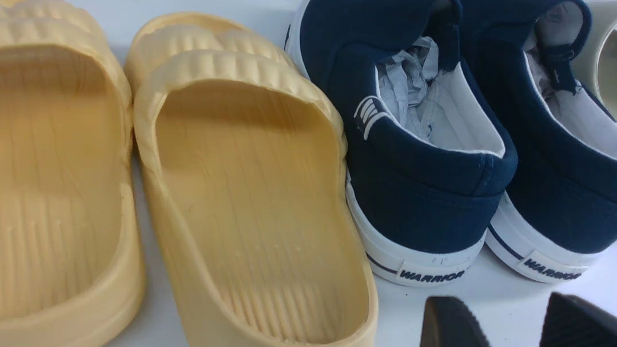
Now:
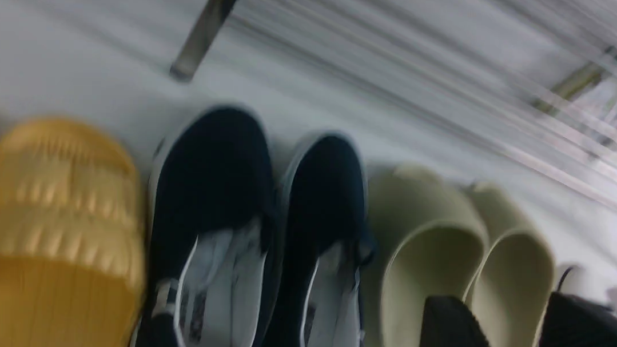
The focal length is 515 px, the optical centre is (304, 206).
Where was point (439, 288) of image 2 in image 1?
out of view
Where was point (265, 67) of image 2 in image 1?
out of view
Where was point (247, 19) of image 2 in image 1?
out of view
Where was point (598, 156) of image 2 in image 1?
out of view
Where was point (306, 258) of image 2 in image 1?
[507, 54]
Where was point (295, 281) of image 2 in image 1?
[509, 78]
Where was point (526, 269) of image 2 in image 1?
out of view
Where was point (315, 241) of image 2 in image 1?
[509, 36]
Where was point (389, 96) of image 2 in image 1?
out of view
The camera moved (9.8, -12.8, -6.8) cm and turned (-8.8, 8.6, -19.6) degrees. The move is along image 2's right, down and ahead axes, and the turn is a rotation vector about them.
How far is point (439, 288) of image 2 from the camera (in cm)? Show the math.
In image 1: out of view, so can't triangulate
Estimated depth ≈ 47.0 cm
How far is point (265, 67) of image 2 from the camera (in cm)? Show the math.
In image 1: out of view, so can't triangulate
Estimated depth ≈ 53.5 cm
